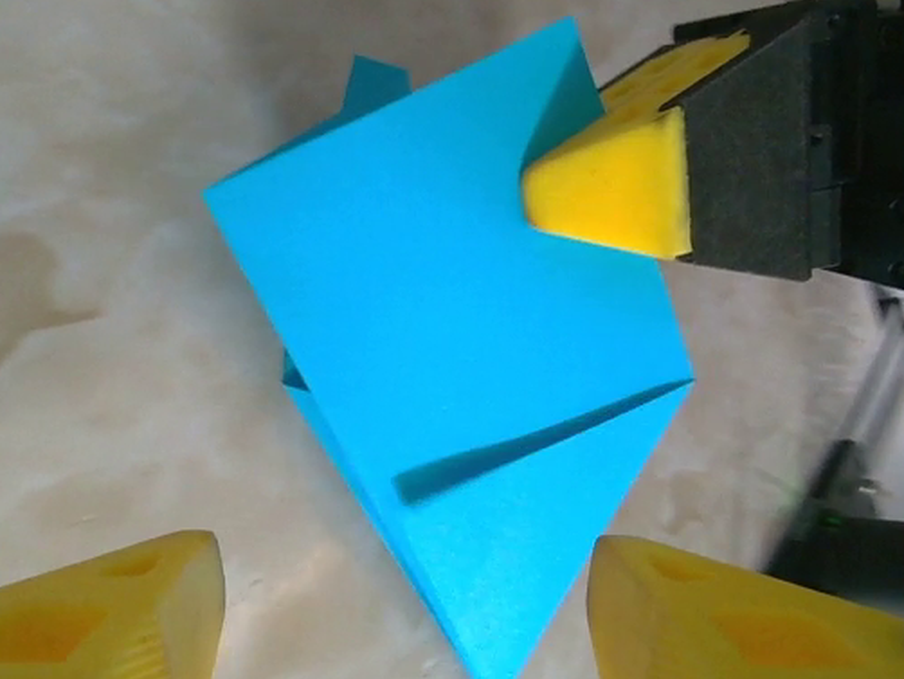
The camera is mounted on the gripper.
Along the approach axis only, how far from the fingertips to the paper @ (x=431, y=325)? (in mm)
88 mm
